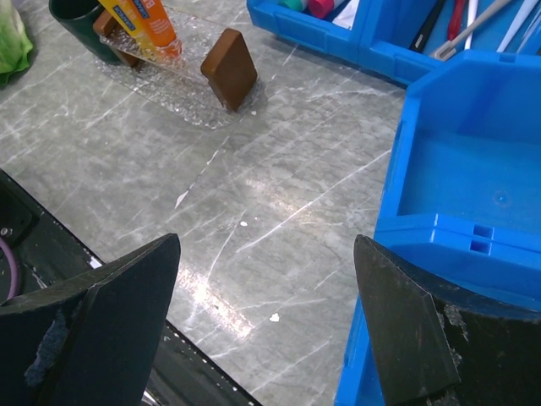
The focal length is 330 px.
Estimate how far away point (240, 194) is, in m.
0.389
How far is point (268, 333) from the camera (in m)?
0.337
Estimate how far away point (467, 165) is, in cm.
34.3
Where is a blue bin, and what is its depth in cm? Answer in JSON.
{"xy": [479, 240], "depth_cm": 22.1}
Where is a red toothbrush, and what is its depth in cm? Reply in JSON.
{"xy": [453, 30], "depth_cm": 38.4}
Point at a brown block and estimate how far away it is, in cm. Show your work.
Position in the image: (228, 68)
Endpoints: (215, 93), (246, 46)
Apparent size = sqrt((246 - 215)^2 + (93 - 46)^2) = 56 px
Actual size ≈ 6.5 cm
Distance = focal length * actual size / apparent size = 330 * 6.5 / 56 = 38.3 cm
